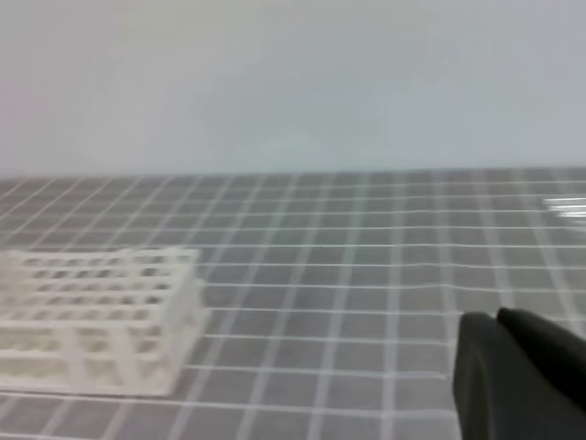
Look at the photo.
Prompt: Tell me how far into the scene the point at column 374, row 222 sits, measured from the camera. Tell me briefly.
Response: Looks like 608mm.

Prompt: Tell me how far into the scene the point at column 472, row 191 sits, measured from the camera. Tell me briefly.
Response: Looks like 652mm.

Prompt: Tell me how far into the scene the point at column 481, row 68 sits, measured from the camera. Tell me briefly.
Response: Looks like 654mm.

